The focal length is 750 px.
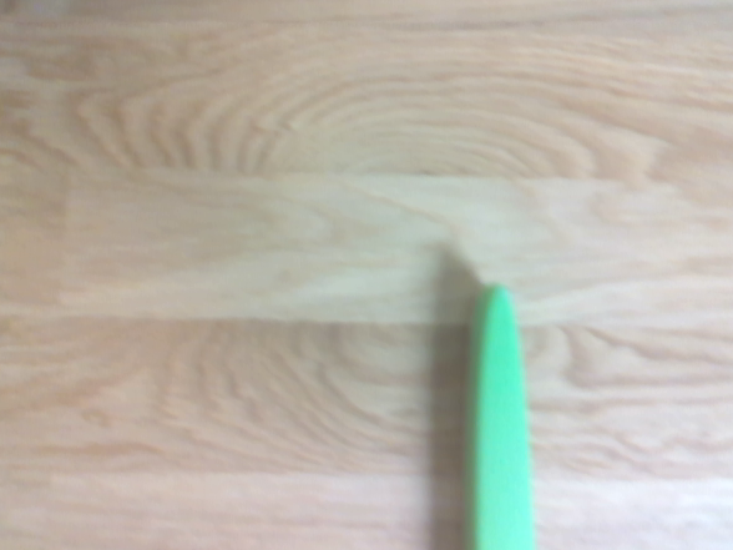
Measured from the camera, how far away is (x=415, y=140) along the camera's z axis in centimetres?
25.2

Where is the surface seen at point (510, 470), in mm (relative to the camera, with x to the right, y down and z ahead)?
(43, 58, 226)

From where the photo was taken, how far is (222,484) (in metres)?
0.246

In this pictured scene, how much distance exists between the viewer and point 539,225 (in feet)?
0.823

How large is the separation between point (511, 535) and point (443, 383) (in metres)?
0.051

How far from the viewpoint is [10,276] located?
249 mm

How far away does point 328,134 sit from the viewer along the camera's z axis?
0.252 metres

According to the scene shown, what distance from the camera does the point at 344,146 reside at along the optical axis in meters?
0.251

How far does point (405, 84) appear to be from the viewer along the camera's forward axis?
253 millimetres

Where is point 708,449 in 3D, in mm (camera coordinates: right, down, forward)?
(112, 57, 248)

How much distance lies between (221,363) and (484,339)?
0.085 metres

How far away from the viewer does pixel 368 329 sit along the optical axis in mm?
249

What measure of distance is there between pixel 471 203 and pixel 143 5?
12.7 cm

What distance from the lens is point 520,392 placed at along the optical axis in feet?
0.753

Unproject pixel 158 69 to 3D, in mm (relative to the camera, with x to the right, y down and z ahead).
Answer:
(-69, -68, 252)

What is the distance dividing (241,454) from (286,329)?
0.139 ft

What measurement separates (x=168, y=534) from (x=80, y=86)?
0.486 feet

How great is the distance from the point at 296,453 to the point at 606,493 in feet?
0.333
